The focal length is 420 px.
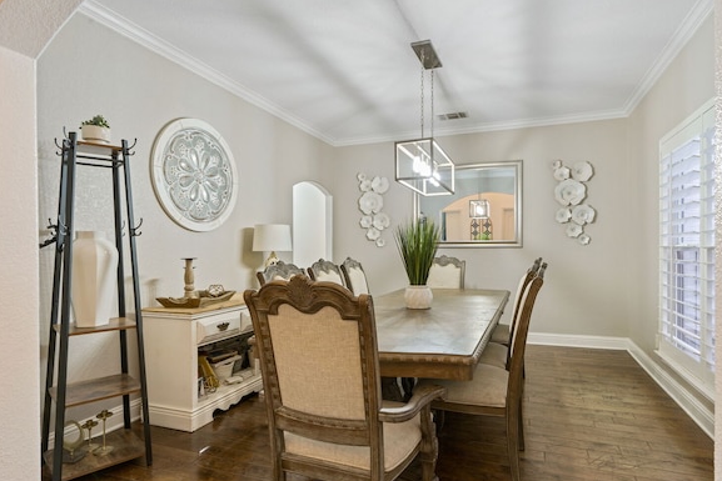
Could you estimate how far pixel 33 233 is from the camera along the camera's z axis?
59.9 inches

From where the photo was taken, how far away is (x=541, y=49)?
3131mm

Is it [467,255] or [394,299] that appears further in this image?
[467,255]

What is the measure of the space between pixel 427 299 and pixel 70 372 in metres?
2.19

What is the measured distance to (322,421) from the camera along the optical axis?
145 centimetres

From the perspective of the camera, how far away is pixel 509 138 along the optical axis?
4996 mm

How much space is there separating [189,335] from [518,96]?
366 centimetres

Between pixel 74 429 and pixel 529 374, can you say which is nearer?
pixel 74 429

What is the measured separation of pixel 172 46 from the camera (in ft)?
10.3

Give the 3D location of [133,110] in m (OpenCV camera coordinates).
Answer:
(-1.56, -0.89, 2.91)

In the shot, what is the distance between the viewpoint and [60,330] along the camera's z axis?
2051 millimetres

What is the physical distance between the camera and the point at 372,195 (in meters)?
5.63

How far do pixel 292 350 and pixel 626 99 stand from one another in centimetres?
439

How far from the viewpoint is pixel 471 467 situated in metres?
2.12

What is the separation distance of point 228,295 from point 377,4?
2248 millimetres

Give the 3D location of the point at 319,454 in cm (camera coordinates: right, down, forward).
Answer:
(-15, 78, 151)

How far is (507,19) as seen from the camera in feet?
8.90

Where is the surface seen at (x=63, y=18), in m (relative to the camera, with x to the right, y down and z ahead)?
(-1.00, -0.75, 1.43)

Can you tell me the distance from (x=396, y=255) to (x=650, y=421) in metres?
3.33

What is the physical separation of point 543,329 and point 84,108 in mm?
4772

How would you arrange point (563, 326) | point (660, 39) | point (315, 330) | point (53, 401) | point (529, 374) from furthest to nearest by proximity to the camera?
point (563, 326)
point (529, 374)
point (660, 39)
point (53, 401)
point (315, 330)

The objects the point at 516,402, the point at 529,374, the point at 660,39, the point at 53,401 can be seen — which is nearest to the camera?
the point at 516,402

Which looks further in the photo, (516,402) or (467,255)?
(467,255)
